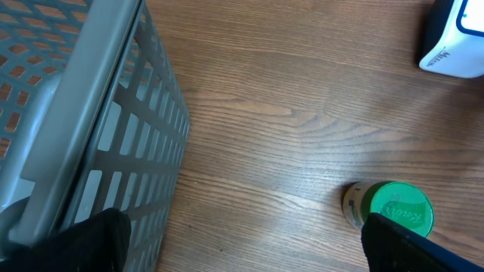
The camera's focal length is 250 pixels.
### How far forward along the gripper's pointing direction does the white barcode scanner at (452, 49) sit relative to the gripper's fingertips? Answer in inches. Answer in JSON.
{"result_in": 10.6}

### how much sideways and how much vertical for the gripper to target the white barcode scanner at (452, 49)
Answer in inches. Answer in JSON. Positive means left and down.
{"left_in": -10.9, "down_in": -1.3}

